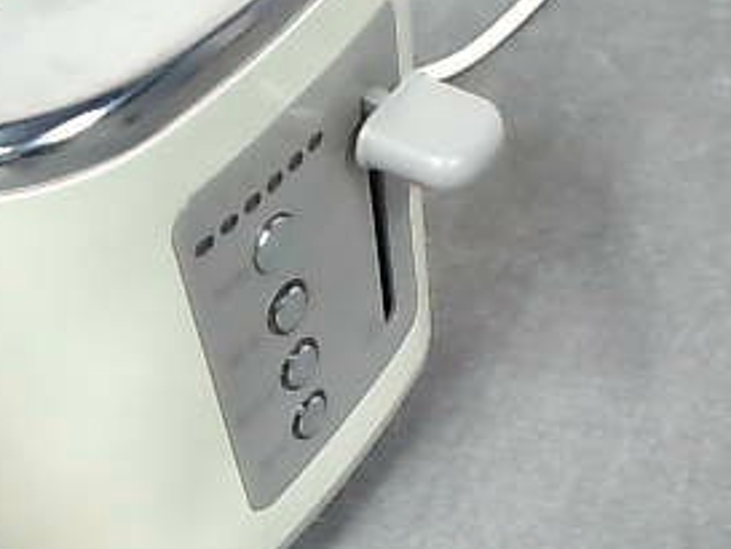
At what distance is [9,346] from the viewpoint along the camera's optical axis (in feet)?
0.792

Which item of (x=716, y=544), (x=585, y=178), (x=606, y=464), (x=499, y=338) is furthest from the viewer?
(x=585, y=178)

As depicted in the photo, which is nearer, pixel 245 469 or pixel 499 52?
pixel 245 469

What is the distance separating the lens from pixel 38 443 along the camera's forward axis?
0.871ft

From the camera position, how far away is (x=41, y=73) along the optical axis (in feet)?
0.726

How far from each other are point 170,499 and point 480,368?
144mm

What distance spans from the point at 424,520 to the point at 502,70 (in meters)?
0.221

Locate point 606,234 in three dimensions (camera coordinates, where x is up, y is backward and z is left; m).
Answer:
(0.014, -0.438, -0.087)

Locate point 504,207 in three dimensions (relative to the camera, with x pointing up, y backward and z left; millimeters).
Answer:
(25, -453, -52)

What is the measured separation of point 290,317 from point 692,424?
15.6cm

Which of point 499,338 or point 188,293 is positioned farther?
point 499,338

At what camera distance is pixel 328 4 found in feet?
0.838

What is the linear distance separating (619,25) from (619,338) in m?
0.175

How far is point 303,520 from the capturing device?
33.7 cm

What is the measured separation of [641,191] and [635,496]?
0.136m

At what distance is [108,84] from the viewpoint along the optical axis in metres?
0.221

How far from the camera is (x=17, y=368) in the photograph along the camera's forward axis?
246 mm

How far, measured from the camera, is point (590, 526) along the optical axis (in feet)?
1.166

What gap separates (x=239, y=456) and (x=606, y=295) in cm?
17.4

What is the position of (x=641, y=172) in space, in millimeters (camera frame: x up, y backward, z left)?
(38, -459, -104)

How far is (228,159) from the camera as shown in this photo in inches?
9.64

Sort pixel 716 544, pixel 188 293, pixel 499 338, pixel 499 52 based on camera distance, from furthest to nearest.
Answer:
pixel 499 52
pixel 499 338
pixel 716 544
pixel 188 293

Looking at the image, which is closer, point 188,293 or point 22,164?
point 22,164
